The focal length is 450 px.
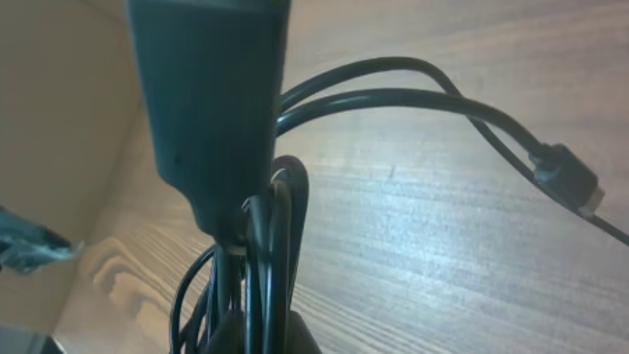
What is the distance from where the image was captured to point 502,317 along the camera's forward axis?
0.335 meters

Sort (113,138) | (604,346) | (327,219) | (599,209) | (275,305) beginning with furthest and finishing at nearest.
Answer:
(113,138)
(327,219)
(599,209)
(604,346)
(275,305)

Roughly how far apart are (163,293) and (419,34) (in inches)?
19.33

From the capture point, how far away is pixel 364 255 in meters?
0.431

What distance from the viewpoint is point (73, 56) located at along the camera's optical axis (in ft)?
2.884

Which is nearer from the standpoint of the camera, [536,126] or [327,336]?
[536,126]

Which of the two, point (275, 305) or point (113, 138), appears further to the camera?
point (113, 138)

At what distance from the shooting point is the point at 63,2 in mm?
859

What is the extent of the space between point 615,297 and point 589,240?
38 mm

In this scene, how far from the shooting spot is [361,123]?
492 millimetres

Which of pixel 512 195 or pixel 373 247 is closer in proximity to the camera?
pixel 512 195

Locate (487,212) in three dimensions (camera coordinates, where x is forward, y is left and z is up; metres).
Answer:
(0.368, -0.133, -0.028)

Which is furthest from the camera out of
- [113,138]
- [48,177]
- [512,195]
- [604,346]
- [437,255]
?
[113,138]

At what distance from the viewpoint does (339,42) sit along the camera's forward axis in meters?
0.566

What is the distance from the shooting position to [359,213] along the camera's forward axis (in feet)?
1.486

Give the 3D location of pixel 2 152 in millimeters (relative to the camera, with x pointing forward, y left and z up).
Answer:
(811, 605, 47)

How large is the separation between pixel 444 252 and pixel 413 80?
179 mm

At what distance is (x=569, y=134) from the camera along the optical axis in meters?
0.347

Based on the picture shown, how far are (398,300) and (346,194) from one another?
0.123 m

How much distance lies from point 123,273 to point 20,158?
1.081 ft

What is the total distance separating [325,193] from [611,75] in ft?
0.875

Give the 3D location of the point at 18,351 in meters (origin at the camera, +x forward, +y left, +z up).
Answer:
(1.918, 1.337, -0.796)

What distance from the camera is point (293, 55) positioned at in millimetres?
626
